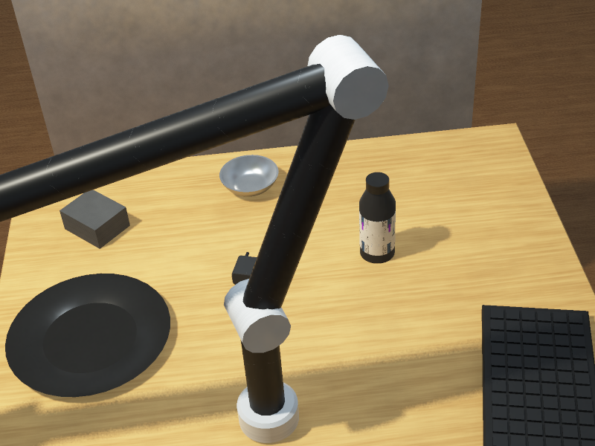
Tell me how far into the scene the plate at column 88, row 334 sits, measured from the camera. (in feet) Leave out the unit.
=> 4
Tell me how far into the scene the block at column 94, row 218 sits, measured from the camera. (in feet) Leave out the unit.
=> 4
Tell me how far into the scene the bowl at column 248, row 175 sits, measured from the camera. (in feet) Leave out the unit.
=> 5
